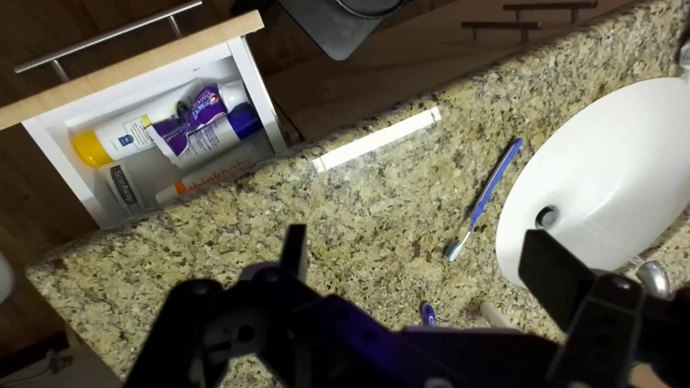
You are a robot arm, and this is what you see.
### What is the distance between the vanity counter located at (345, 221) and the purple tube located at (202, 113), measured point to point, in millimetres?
They're about 215 mm apart.

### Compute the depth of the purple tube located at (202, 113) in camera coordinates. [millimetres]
Somewhere near 471 mm.

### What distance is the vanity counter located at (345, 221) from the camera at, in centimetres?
49.3 cm.

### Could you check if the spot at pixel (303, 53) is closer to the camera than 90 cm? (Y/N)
N

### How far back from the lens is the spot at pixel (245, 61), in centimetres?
It's about 46.1 cm away.

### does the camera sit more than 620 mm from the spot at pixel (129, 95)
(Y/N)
N

